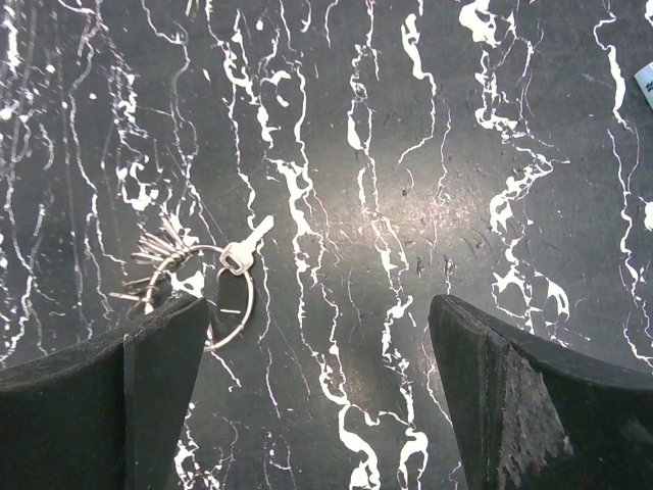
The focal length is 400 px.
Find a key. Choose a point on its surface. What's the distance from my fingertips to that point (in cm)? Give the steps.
Where the fingertips would meet: pixel (305, 294), depth: about 14.9 cm
Key: pixel (237, 257), depth: about 31.5 cm
Ahead = object depth - fingertip depth = 31.5 - 14.9 = 16.6 cm
Right of the fingertips: about -6.3 cm
Down from the fingertips: about -1.0 cm
Total distance = sqrt(ahead^2 + right^2 + down^2) = sqrt(16.6^2 + (-6.3)^2 + (-1.0)^2) = 17.8 cm
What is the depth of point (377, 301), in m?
0.305
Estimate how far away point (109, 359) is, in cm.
8.4
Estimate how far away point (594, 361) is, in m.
0.080
